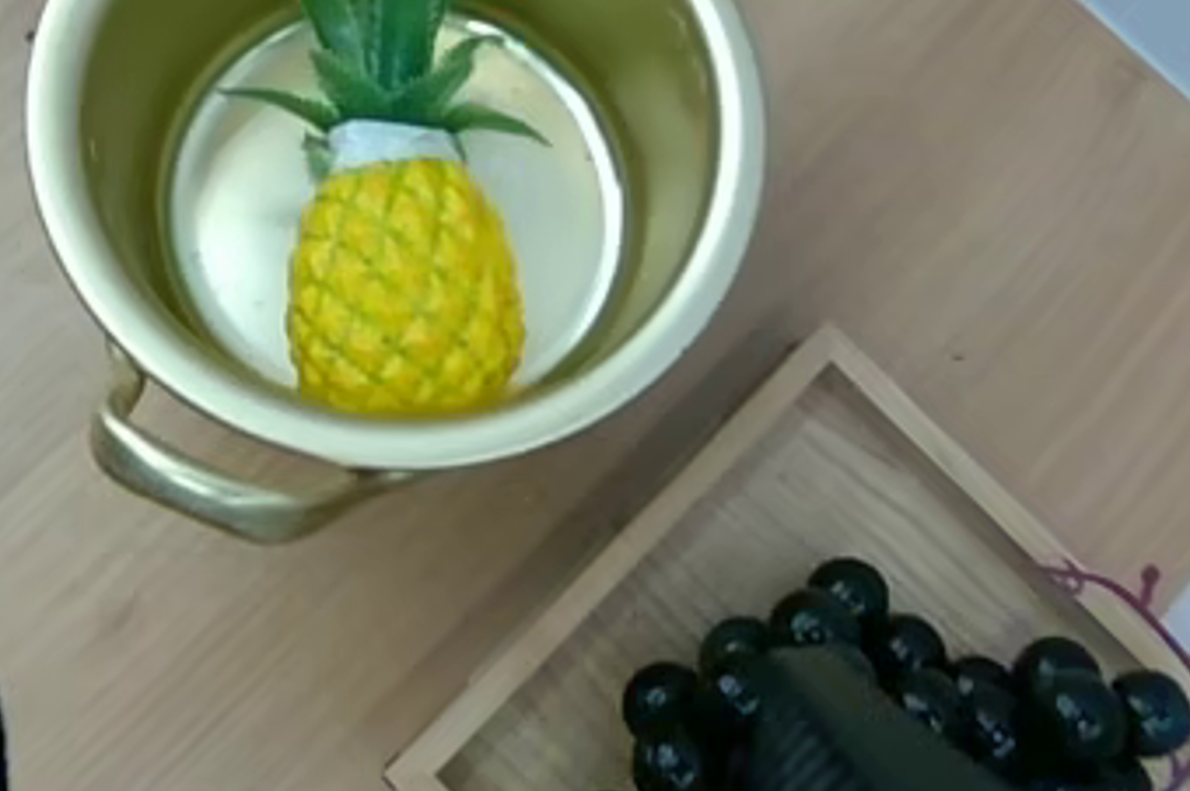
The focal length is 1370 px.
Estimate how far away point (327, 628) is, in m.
0.341
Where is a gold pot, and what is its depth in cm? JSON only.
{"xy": [169, 187], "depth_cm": 35.8}
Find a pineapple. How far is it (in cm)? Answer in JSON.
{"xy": [404, 327], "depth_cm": 30.6}
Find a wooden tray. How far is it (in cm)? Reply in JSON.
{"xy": [824, 467], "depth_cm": 35.9}
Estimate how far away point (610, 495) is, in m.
0.359
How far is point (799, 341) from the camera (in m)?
0.377
